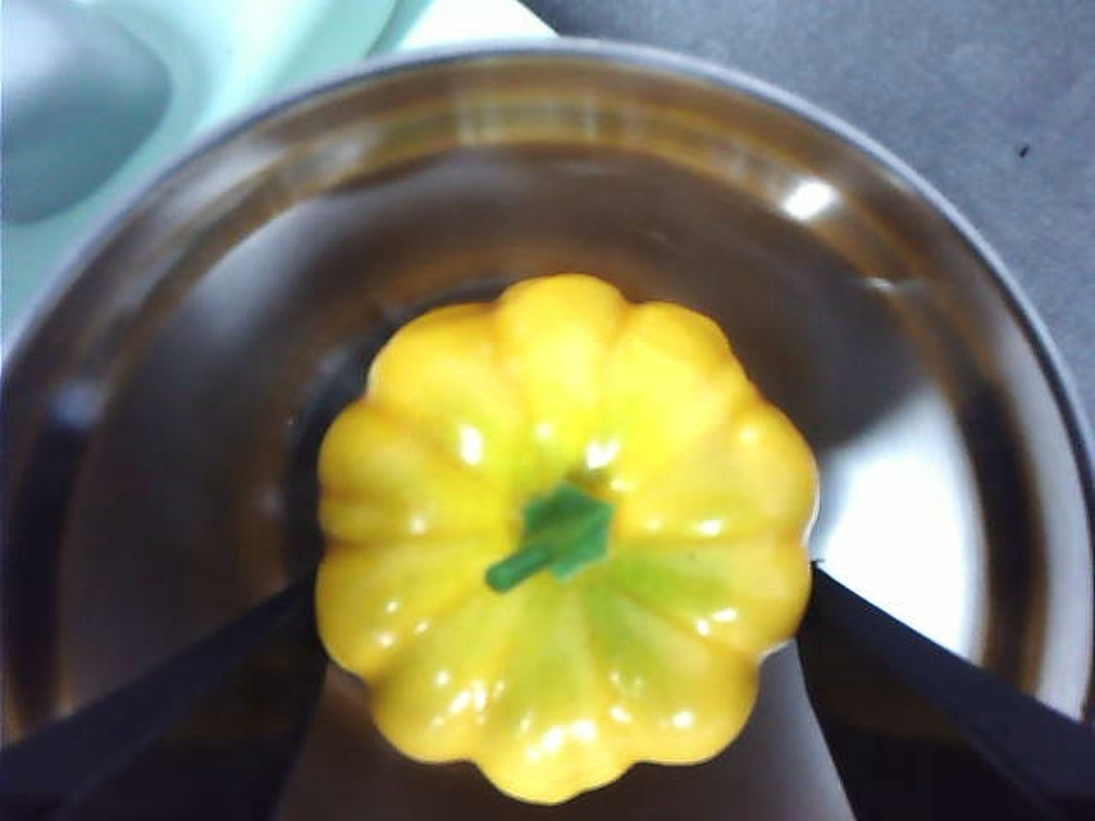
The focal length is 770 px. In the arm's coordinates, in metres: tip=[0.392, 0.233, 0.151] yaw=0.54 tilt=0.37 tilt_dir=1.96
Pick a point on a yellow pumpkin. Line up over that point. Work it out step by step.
Yellow pumpkin: at (550, 513)
Where the gripper would land: (567, 593)
Offset right in the picture ≈ -0.004 m
Offset up in the picture ≈ 0.016 m
Picture right, in the arm's axes = (cos(yaw), sin(yaw)) = (cos(0.54), sin(0.54)) = (0.858, 0.514)
Picture up, in the arm's axes = (-sin(yaw), cos(yaw)) = (-0.514, 0.858)
Move = offset right × picture right + offset up × picture up = -0.004 × (0.858, 0.514) + 0.016 × (-0.514, 0.858) = (-0.012, 0.012) m
New position = tip + move = (0.392, 0.233) + (-0.012, 0.012) = (0.380, 0.245) m
Distance to move = √((-0.012)² + 0.012²) = 0.017 m
Lined up to begin with (within 0.02 m)? 0.017 < 0.02, so yes
